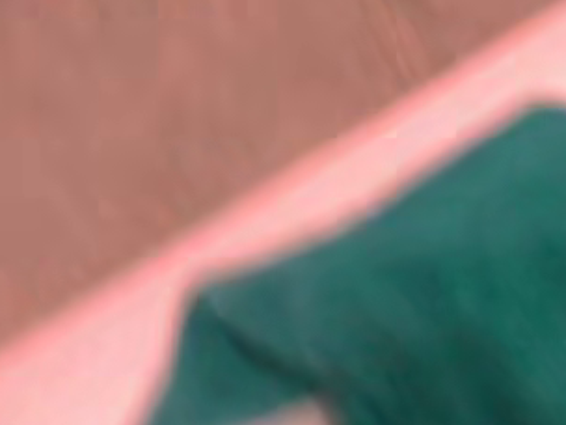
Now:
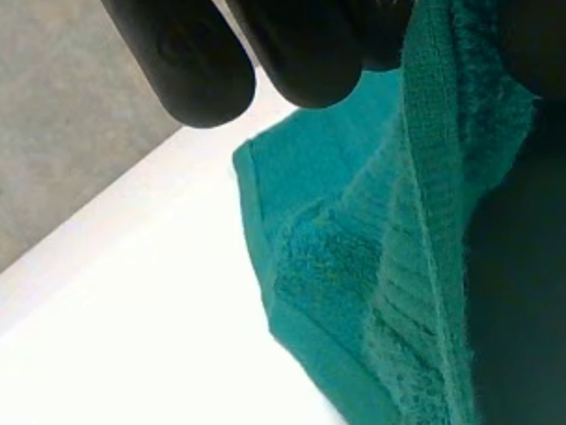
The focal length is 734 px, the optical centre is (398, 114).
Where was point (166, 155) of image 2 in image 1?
[126, 302]
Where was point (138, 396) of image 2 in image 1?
out of view
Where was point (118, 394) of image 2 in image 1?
out of view
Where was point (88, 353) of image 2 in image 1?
out of view
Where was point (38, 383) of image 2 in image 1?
out of view
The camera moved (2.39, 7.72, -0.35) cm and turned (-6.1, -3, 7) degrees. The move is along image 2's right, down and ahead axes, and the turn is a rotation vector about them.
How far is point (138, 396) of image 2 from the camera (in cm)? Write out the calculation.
Same point in image 1: out of view, so can't triangulate
Depth by eye ≈ 32.5 cm
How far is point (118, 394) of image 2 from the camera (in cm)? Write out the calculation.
Same point in image 1: out of view, so can't triangulate
Depth by eye ≈ 33.7 cm
